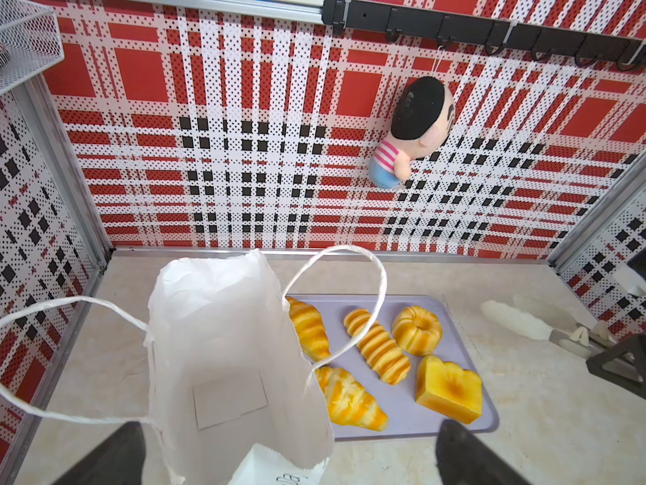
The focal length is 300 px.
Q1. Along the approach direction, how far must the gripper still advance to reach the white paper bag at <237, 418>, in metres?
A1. About 0.255 metres, forward only.

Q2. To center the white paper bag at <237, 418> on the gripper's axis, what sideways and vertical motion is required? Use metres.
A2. Shift 0.079 metres to the left and 0.322 metres down.

